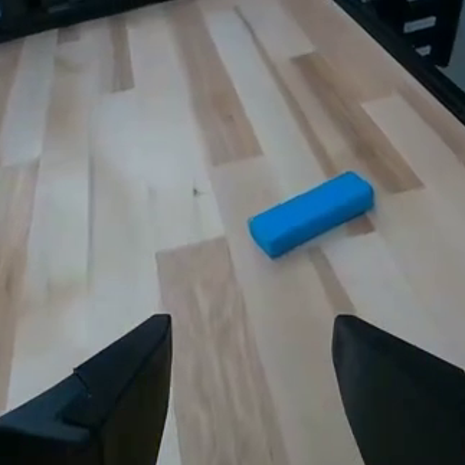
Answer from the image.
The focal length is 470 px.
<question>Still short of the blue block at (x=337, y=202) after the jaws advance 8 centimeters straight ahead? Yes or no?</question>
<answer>yes</answer>
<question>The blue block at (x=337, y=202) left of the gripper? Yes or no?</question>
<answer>no</answer>
